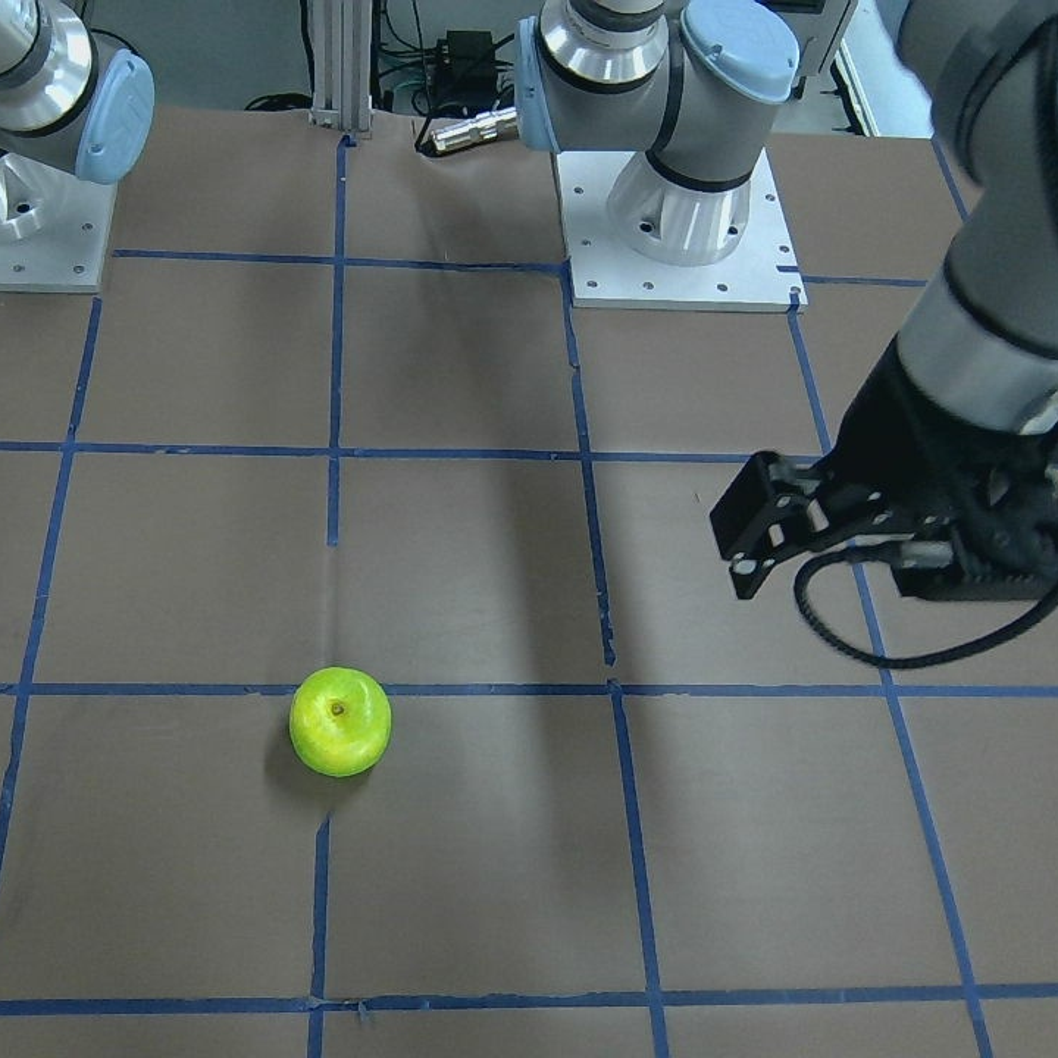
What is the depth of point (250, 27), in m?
2.331
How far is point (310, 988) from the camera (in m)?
0.739
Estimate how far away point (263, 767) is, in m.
0.817
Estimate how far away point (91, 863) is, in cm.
77.4
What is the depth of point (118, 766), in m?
0.817
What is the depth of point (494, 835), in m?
0.798
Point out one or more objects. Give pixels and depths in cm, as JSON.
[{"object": "silver metal cylinder", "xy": [482, 127], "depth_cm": 117.9}, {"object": "aluminium frame post", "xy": [341, 30], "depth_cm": 108.8}]
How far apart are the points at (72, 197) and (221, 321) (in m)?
0.230
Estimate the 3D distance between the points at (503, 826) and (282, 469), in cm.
38.1
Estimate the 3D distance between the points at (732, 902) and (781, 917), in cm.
3.7
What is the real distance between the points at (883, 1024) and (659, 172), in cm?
78.9
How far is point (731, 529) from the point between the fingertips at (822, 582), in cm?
8.8
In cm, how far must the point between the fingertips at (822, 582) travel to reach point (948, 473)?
15.0
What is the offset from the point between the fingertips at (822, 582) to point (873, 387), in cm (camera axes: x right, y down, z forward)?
-2.9, -8.9, -12.6
